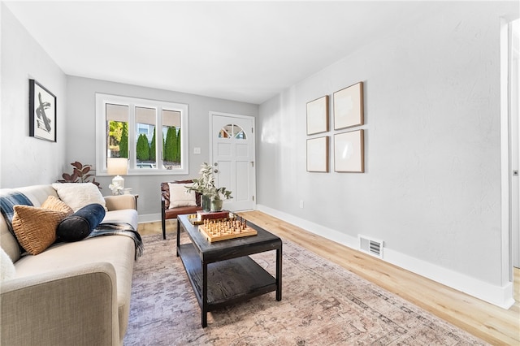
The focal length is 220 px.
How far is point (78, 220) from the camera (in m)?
1.519
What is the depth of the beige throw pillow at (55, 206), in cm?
168.3
